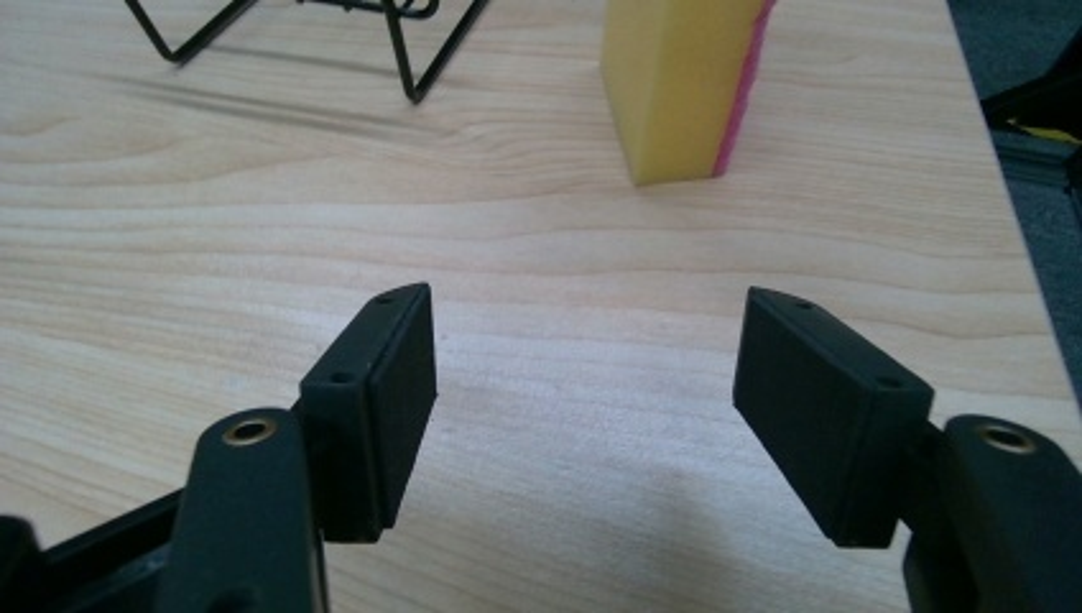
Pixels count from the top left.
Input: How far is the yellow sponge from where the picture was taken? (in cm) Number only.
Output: 14.5
